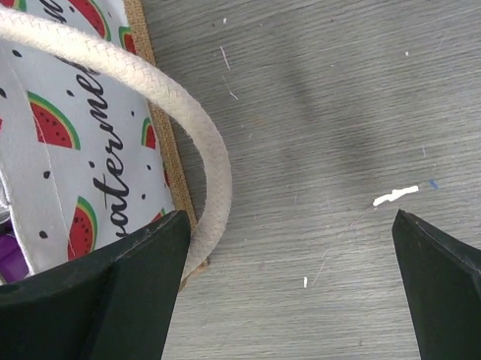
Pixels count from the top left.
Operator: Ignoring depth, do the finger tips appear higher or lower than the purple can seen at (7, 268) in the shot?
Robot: Higher.
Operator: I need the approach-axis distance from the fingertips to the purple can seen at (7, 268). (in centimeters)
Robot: 0.6 cm.
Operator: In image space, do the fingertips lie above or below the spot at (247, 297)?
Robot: Above.
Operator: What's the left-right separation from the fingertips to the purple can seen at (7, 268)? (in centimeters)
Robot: 14.5 cm to the left.
